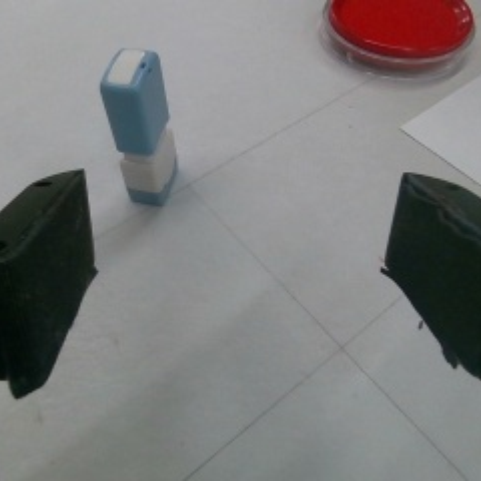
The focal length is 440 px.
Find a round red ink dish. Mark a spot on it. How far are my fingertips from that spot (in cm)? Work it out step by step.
Where the fingertips would meet: at (231, 221), depth: about 10.8 cm
Round red ink dish: at (399, 37), depth: about 22.4 cm
Forward = object depth - fingertip depth = 22.4 - 10.8 = 11.6 cm
Right of the fingertips: about 9.2 cm
Down from the fingertips: about -10.1 cm
Total distance = sqrt(forward^2 + right^2 + down^2) = sqrt(11.6^2 + 9.2^2 + (-10.1)^2) = 17.9 cm
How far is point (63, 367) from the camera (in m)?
0.147
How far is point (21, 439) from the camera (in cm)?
13.4
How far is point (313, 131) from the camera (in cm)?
20.6
